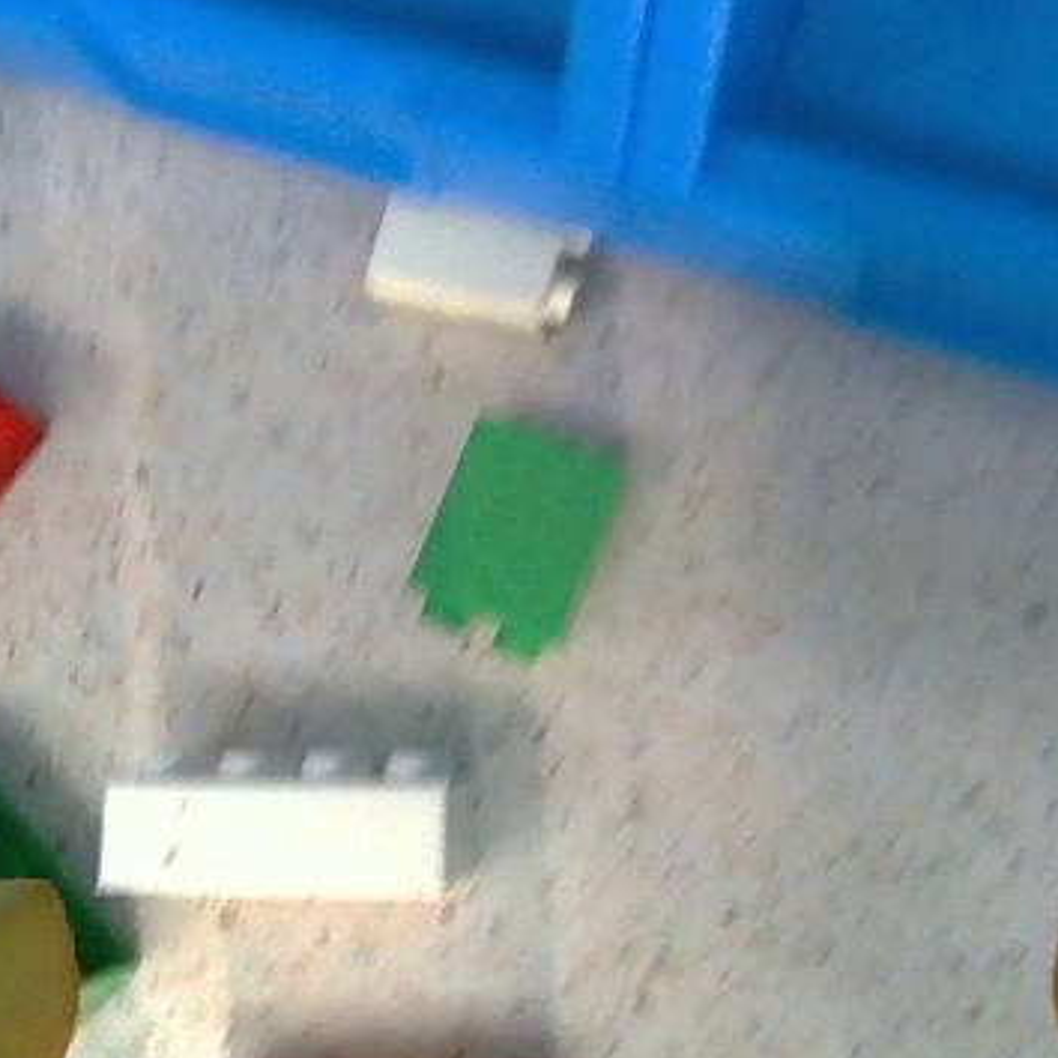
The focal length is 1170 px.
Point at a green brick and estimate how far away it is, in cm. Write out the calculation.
Location: (530, 500)
Opposite edges: (480, 624), (556, 435)
Apparent size = √((556 − 480)² + (624 − 435)²) = 204 px
True size ≈ 4.0 cm
Distance from the camera = focal length × true size ÷ apparent size = 1170 × 4.0 ÷ 204 = 22.9 cm
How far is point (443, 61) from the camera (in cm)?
20.7
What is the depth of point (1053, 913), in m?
0.22
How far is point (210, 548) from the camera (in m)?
0.25
